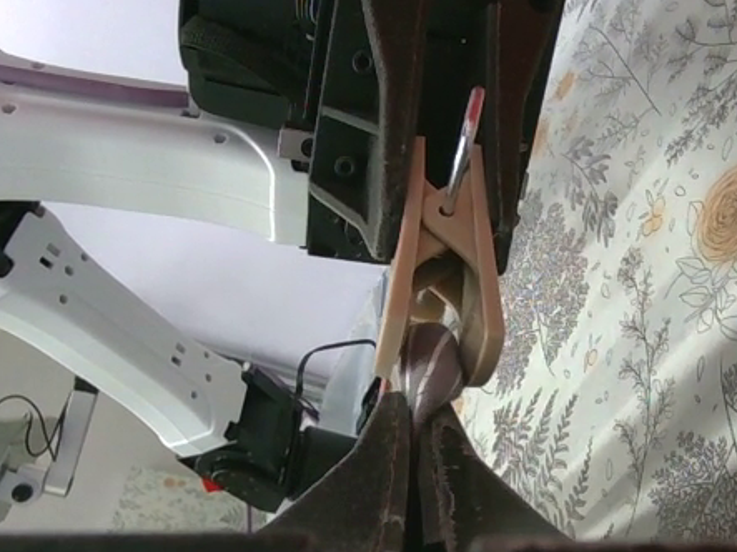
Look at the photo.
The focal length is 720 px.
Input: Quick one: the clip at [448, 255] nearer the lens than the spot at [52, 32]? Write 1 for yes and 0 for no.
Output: 1
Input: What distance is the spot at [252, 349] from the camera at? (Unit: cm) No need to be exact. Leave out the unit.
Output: 91
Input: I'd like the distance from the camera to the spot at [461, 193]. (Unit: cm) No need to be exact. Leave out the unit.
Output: 15
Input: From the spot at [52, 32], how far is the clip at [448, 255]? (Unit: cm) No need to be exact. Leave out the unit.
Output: 65
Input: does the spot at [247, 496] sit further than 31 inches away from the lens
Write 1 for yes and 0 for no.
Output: 0
